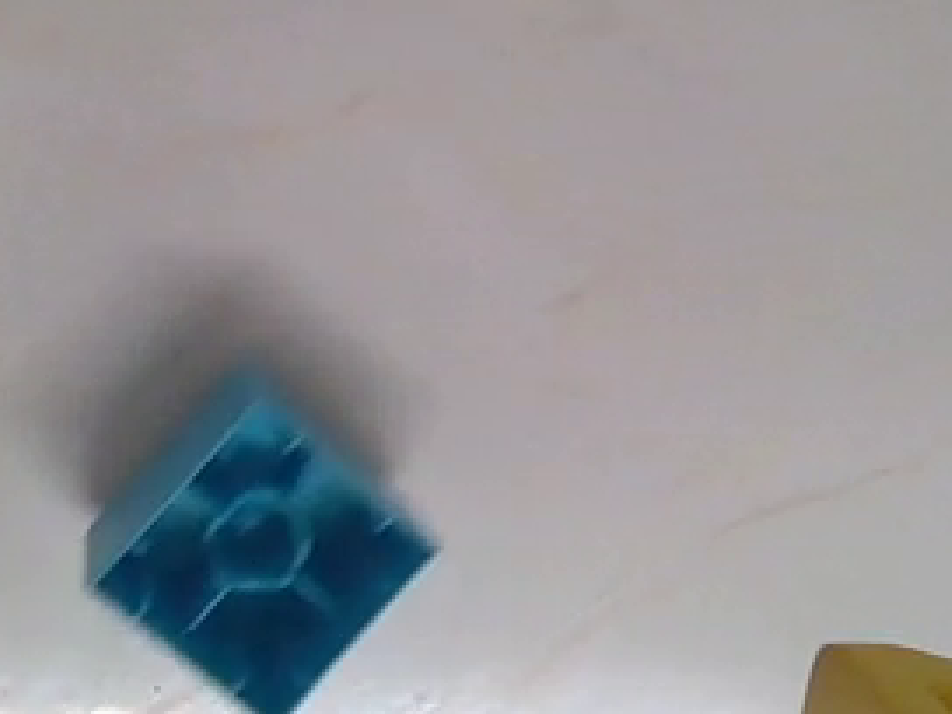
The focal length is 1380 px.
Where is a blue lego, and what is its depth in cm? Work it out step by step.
Pixel: (260, 547)
Edges: (165, 645), (346, 445)
Size in the image = √((346 − 165)² + (645 − 445)²) = 270 px
Physical size ≈ 3.4 cm
Distance = focal length × physical size / size in the image = 1380 × 3.4 / 270 = 17.4 cm
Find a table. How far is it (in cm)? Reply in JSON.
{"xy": [904, 246], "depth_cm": 20.8}
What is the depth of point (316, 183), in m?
0.190
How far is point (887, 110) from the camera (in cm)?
20.4
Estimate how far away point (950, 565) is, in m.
0.217
